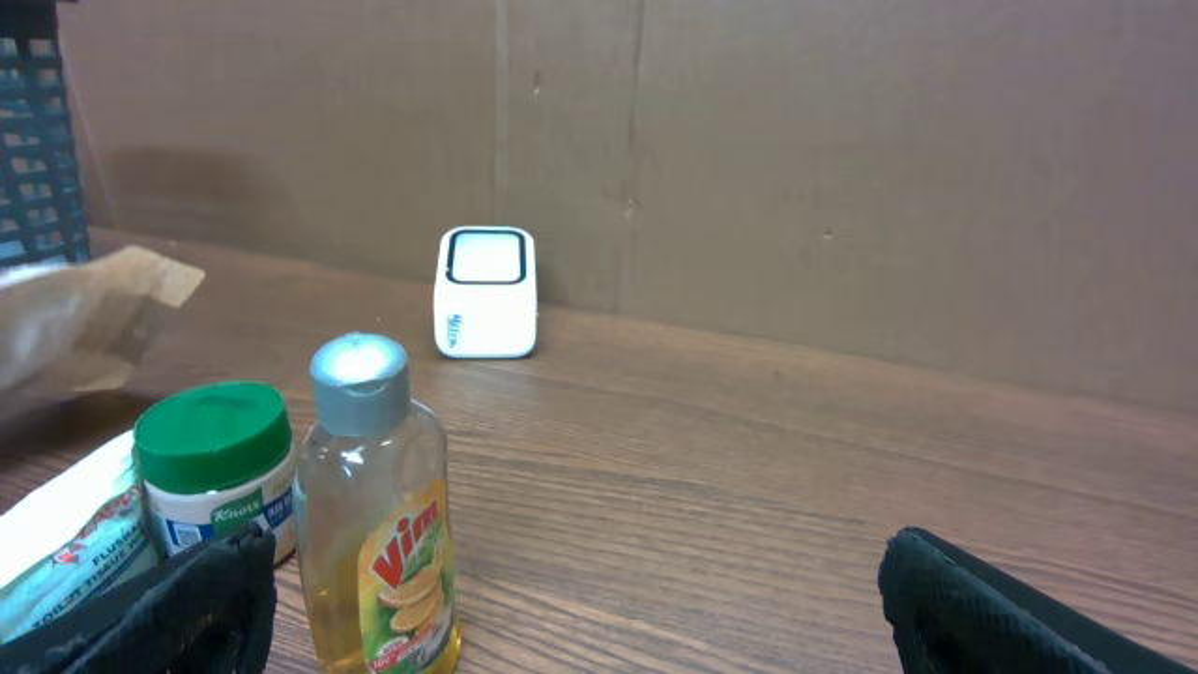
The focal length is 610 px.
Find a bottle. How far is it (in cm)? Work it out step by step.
Pixel: (371, 513)
Edges: (297, 510), (446, 500)
Size in the image = √((446 - 297)² + (510 - 500)²) = 149 px
Real size ≈ 5.3 cm
Distance from the camera = focal length × real size / size in the image = 610 × 5.3 / 149 = 21.7 cm
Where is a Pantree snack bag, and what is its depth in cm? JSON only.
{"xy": [77, 523], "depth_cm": 27.0}
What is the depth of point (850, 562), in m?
0.35
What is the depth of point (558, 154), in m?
0.61
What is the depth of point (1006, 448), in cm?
46.1
